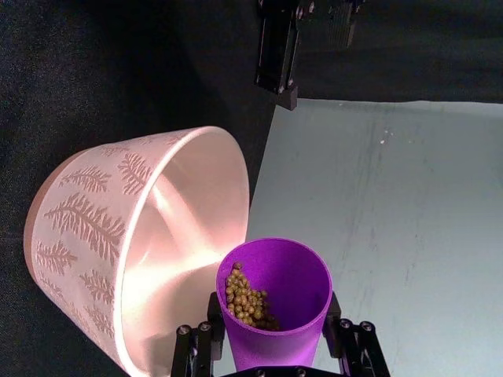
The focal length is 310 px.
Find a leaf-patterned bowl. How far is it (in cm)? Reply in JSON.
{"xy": [134, 223], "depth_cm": 11.5}
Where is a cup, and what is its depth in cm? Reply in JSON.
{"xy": [280, 266], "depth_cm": 16.2}
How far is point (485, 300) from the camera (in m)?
0.608
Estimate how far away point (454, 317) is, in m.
0.614
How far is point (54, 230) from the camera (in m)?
0.140
